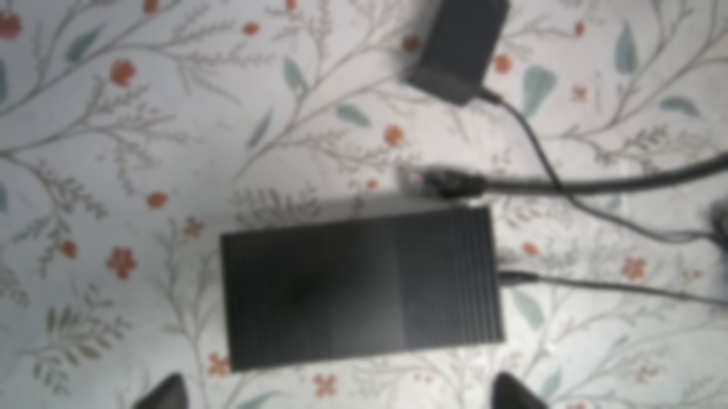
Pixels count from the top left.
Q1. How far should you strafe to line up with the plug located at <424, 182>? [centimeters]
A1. 5 cm to the right

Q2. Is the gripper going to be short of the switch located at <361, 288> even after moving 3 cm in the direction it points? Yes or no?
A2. yes

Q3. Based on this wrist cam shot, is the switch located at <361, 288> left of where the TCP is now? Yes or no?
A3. no

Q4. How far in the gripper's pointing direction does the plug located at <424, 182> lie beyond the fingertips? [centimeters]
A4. 11 cm

